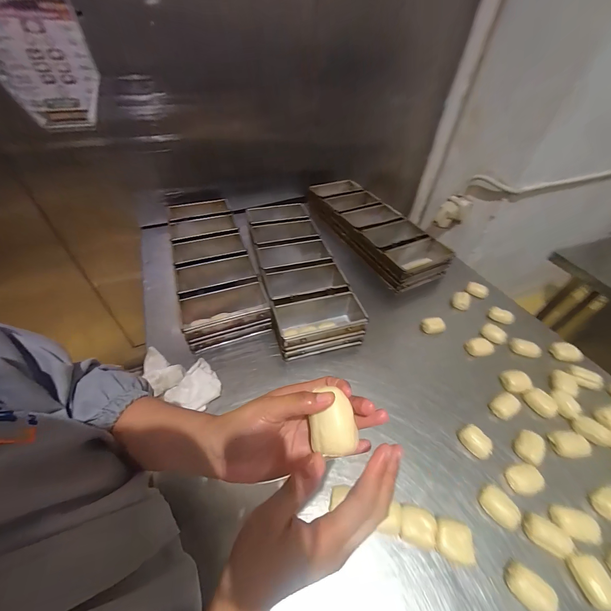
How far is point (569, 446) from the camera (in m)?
0.52
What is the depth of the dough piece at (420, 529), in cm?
44.9
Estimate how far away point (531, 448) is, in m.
0.51
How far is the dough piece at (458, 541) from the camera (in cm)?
43.9
